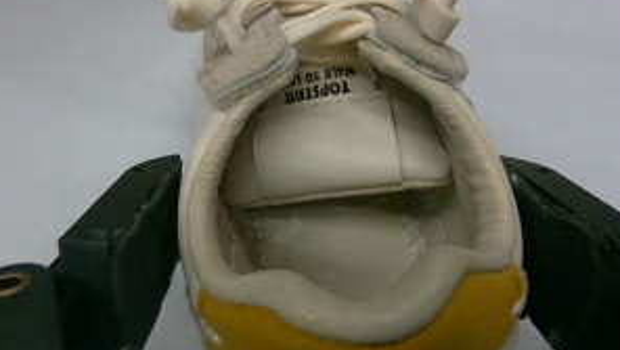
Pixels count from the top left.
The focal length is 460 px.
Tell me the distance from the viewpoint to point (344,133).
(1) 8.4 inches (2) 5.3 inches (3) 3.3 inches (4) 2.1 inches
3

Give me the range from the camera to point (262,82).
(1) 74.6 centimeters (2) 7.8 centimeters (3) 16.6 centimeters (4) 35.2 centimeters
2

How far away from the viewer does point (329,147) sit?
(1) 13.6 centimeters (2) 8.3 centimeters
2

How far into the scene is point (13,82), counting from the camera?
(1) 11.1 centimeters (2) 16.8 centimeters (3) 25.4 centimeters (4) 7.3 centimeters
2

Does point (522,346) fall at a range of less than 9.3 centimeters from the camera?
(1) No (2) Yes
1

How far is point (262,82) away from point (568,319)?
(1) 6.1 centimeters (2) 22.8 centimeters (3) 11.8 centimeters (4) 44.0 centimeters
1

